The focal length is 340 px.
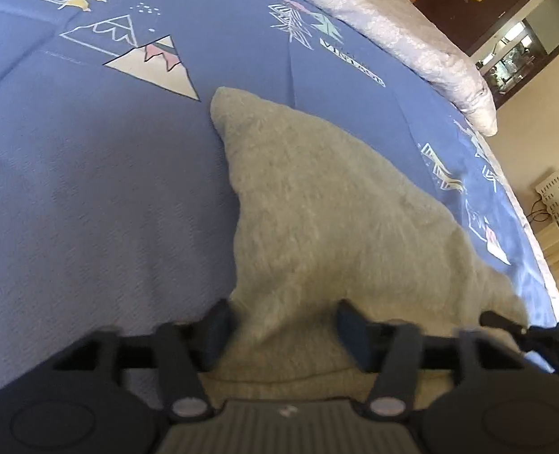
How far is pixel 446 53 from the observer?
898 millimetres

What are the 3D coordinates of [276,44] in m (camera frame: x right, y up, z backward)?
(-0.006, 0.267, -0.439)

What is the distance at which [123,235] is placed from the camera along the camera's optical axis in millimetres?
163

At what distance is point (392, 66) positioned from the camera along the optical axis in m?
0.781

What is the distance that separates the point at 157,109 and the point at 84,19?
0.513ft

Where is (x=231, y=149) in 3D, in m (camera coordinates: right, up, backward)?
(-0.028, 0.045, -0.191)

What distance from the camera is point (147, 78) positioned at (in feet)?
0.821

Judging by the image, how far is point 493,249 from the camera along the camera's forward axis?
49.4 centimetres

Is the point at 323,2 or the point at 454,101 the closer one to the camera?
the point at 323,2

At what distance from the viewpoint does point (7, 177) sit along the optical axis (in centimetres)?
13.6

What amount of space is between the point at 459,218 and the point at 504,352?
0.425 meters

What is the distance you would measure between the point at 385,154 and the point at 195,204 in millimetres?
306

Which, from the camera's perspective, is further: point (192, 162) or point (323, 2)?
point (323, 2)

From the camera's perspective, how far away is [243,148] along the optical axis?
0.188 m

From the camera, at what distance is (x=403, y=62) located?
868 mm

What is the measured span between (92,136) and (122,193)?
0.164ft

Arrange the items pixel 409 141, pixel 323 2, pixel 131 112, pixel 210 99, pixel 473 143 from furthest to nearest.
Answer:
pixel 473 143 > pixel 323 2 > pixel 409 141 > pixel 210 99 > pixel 131 112

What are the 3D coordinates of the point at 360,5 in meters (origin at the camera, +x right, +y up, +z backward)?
(0.217, 0.608, -0.754)

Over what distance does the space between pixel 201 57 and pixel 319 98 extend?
0.165m

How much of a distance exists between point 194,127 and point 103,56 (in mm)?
112

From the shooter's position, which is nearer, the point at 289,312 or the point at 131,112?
the point at 289,312

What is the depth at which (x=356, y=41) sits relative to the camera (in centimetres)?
73.5

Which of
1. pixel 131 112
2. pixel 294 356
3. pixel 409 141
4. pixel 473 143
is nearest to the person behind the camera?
pixel 294 356
